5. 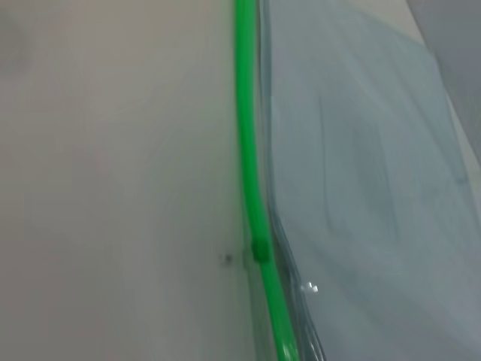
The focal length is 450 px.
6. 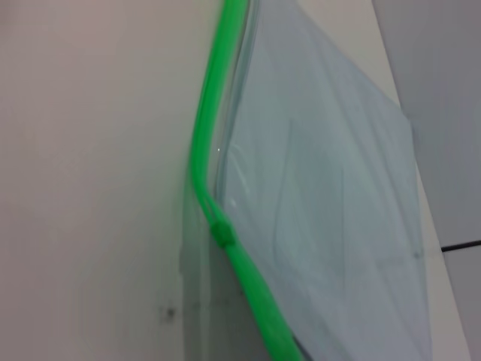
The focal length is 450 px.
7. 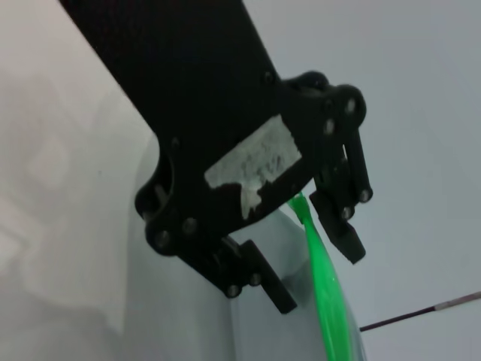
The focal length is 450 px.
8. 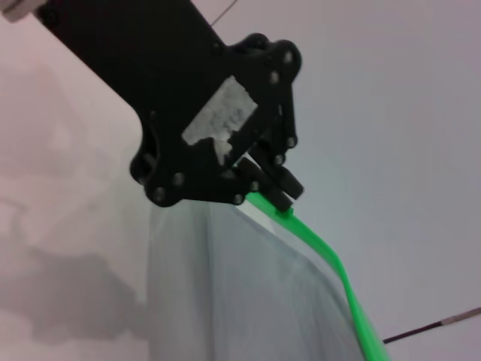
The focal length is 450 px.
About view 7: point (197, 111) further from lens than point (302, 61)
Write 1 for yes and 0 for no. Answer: 0
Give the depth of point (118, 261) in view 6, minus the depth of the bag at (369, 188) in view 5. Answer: -0.13m.
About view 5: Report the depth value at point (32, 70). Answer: Around 0.20m.
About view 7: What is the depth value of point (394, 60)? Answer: Around 0.44m.
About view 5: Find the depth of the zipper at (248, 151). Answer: Around 0.26m.
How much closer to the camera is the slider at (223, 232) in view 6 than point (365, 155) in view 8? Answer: 0.21m.
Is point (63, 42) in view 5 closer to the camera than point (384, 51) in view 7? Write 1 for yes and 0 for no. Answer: 1
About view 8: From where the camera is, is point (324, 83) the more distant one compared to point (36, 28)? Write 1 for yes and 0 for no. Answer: 1
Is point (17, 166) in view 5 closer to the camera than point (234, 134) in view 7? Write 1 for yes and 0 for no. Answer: 0
